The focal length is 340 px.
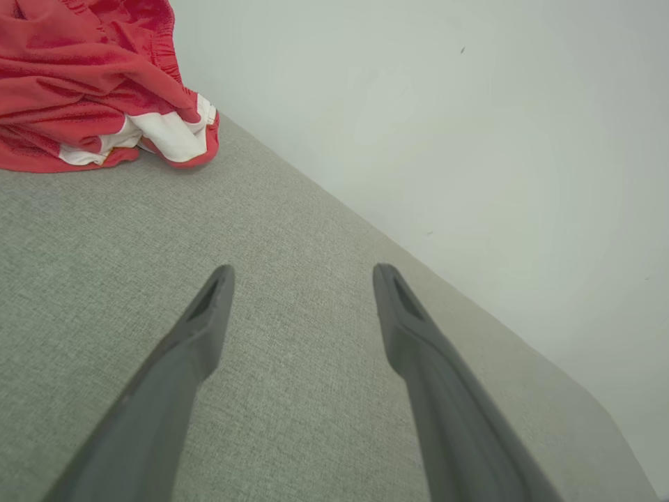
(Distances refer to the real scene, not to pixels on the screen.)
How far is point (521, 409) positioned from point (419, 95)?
47.3 centimetres

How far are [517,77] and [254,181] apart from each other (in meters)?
0.460

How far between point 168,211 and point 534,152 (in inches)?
23.62

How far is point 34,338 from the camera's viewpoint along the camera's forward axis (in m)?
0.138

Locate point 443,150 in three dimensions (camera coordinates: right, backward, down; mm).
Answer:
(187, -608, -173)

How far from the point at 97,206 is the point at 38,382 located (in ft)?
0.382

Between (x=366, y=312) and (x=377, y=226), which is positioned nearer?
(x=366, y=312)

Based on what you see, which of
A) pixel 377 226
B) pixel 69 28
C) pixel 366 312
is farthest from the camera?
pixel 377 226

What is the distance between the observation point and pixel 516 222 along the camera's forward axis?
0.664 meters

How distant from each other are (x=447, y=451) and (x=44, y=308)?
0.609 feet

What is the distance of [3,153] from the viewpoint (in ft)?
0.577

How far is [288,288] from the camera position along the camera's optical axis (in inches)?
10.32

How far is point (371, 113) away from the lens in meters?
0.585

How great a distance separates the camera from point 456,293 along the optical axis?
508 millimetres

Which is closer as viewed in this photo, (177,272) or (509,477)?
(509,477)

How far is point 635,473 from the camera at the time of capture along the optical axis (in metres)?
0.463

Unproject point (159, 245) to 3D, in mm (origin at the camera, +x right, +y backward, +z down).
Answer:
(-116, -212, -4)

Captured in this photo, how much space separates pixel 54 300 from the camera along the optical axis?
0.501 ft

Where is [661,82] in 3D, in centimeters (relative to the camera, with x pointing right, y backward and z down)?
(49.2, -53.3, -25.3)

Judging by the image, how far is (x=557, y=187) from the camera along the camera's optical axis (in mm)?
627

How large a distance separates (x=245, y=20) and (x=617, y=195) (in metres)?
0.695

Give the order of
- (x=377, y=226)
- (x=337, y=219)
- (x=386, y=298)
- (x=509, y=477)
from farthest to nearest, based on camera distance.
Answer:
(x=377, y=226) > (x=337, y=219) > (x=386, y=298) > (x=509, y=477)
